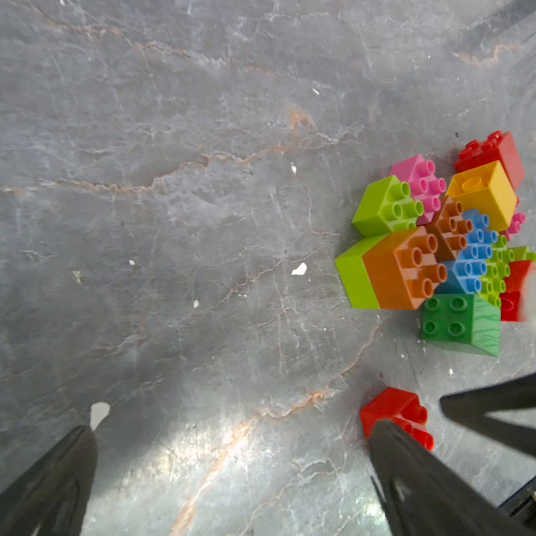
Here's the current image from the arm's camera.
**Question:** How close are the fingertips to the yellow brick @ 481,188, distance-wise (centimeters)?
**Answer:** Distance is 25.7 cm.

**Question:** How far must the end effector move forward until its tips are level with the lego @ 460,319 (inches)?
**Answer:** Close to 4.0 in.

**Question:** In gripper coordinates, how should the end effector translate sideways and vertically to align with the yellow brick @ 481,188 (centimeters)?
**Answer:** The gripper should go 19.1 cm to the right and 3.6 cm up.

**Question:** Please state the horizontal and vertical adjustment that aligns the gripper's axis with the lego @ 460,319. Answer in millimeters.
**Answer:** The alignment correction needed for the lego @ 460,319 in the gripper's frame is 154 mm to the right and 30 mm down.

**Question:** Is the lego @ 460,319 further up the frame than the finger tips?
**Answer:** Yes.

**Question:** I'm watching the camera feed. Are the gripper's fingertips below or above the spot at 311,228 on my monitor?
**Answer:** In the picture, the gripper's fingertips are below the spot at 311,228.

